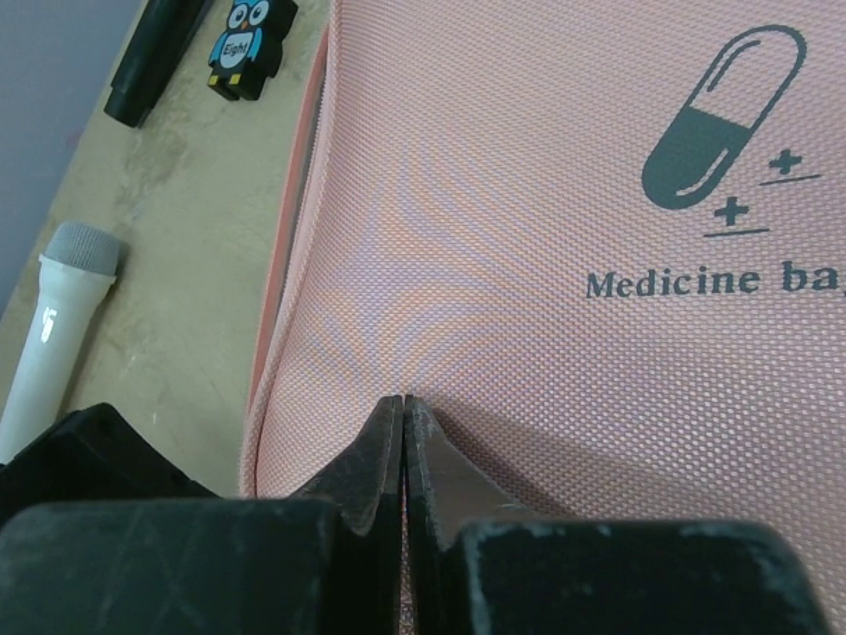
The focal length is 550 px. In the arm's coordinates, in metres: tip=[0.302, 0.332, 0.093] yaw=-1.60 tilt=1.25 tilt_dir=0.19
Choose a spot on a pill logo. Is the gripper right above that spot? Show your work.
Pill logo: at (754, 69)
Where the gripper would land: (405, 409)
Gap right in the image ≈ 0.093 m
Gap up in the image ≈ 0.067 m
Image right, in the arm's axes = (cos(yaw), sin(yaw)) = (cos(-1.60), sin(-1.60)) = (-0.029, -1.000)
Image up, in the arm's axes = (-sin(yaw), cos(yaw)) = (1.000, -0.029)
Move = gap right × image right + gap up × image up = 0.093 × (-0.029, -1.000) + 0.067 × (1.000, -0.029) = (0.064, -0.095) m
New position = tip + move = (0.302, 0.332) + (0.064, -0.095) = (0.366, 0.237) m
Length of the move = √(0.064² + (-0.095)²) = 0.115 m
Lined up (within 0.02 m)? 0.115 ≥ 0.02, so no
